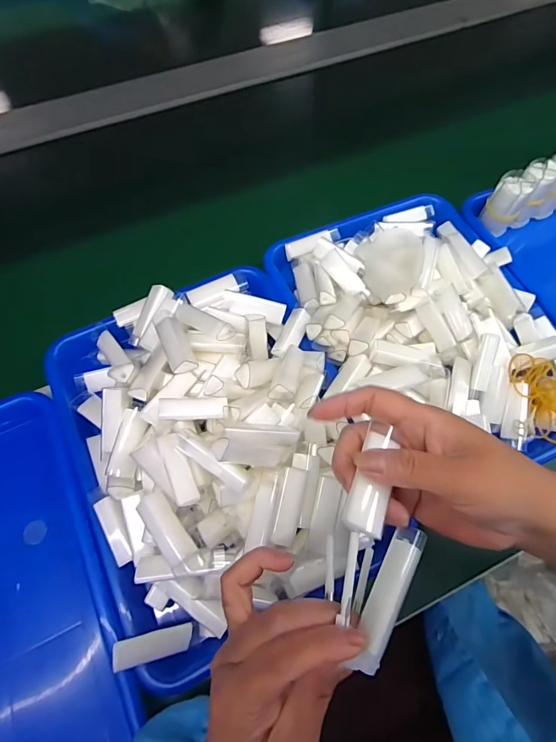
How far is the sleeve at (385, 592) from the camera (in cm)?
20.7
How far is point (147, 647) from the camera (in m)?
0.293
